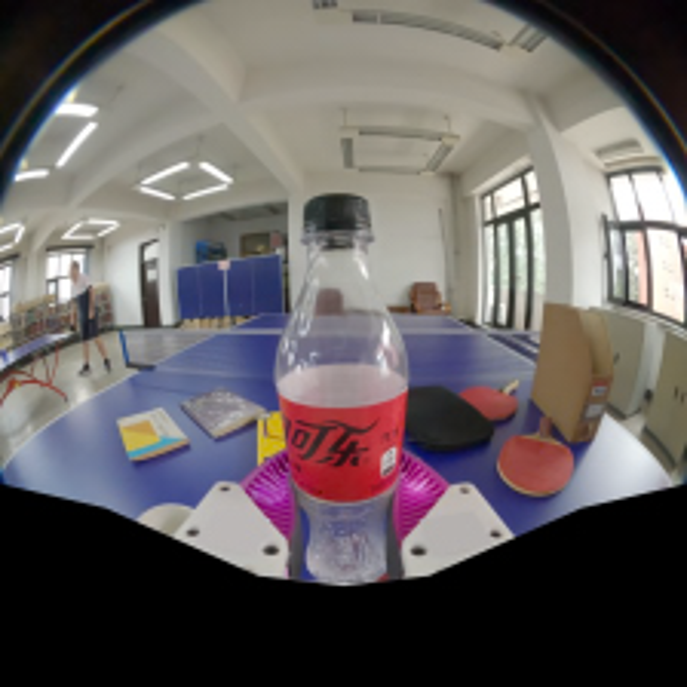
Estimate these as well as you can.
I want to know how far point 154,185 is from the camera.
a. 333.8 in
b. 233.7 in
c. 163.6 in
c
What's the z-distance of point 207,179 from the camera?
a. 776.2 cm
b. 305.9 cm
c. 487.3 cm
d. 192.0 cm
c
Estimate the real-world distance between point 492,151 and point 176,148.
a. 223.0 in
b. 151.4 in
a
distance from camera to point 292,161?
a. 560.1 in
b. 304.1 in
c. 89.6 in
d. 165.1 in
d
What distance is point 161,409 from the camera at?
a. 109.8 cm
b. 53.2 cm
b
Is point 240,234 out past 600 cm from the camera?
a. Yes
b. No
a
